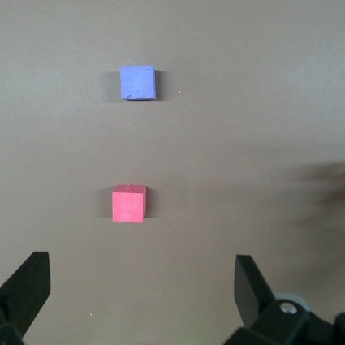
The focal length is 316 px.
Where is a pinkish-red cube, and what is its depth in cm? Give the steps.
Pixel: (129, 202)
Opposite edges: (128, 221), (129, 184)
Size in the image = sqrt((129 - 128)**2 + (221 - 184)**2) = 37 px
Real size ~ 7.5 cm
Depth = focal length * real size / size in the image = 316 * 7.5 / 37 = 64.1 cm
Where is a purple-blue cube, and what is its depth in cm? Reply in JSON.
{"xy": [138, 83], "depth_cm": 57.7}
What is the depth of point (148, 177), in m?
0.660
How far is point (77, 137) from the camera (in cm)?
65.3
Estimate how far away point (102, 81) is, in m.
0.635
